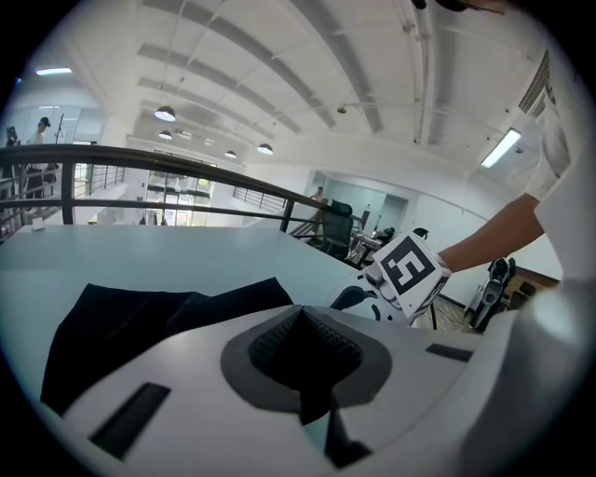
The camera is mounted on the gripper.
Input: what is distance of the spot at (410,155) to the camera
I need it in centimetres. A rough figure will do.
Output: about 296 cm
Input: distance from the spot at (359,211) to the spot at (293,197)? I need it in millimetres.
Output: about 4840 mm
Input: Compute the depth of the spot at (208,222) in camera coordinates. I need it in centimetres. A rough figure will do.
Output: about 696 cm
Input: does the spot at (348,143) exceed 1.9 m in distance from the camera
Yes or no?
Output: yes
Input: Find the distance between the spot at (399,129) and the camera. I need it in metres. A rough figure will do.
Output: about 2.69 m
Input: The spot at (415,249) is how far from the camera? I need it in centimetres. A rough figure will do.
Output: about 14 cm
